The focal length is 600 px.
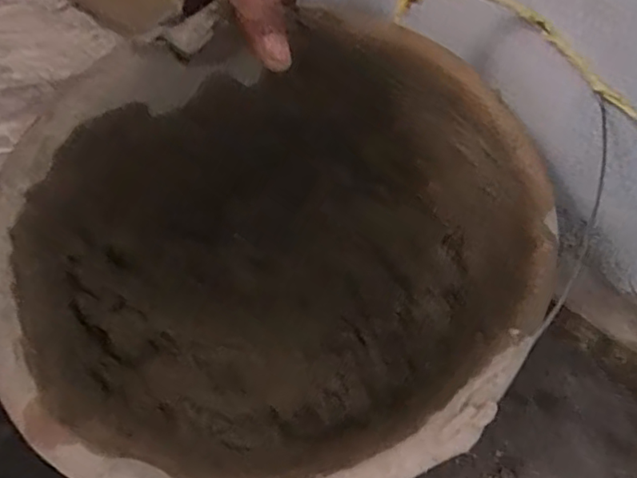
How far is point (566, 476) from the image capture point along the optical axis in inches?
16.46

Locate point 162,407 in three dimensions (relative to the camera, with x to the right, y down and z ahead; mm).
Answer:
(-85, 97, 364)

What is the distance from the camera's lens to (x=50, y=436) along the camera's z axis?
0.962 ft

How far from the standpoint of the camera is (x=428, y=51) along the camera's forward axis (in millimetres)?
364

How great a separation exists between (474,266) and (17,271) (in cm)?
25.2

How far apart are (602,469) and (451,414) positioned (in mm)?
219

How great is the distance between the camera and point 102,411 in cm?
33.1

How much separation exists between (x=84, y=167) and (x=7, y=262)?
6.2 centimetres

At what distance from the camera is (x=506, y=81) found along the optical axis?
0.40 m

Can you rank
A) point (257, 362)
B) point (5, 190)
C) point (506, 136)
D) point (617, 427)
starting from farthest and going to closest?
1. point (617, 427)
2. point (257, 362)
3. point (506, 136)
4. point (5, 190)

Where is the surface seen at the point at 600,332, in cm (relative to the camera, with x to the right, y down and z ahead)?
(24.1, 8.0, 47.5)

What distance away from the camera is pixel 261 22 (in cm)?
31.6

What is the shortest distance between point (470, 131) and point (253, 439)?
0.758 ft

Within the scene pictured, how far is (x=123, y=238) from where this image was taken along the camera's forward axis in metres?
0.39

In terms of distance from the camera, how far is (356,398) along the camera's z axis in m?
0.38

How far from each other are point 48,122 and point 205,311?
14.3cm

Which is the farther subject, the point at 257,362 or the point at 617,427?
the point at 617,427

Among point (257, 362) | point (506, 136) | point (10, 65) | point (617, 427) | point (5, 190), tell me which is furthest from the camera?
point (10, 65)

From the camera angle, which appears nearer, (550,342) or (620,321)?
(620,321)

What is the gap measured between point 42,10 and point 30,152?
0.63 metres

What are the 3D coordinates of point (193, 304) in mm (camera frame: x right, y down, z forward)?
(-76, 43, 408)

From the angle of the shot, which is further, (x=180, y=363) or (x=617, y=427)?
(x=617, y=427)

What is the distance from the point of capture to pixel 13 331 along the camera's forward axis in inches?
12.12
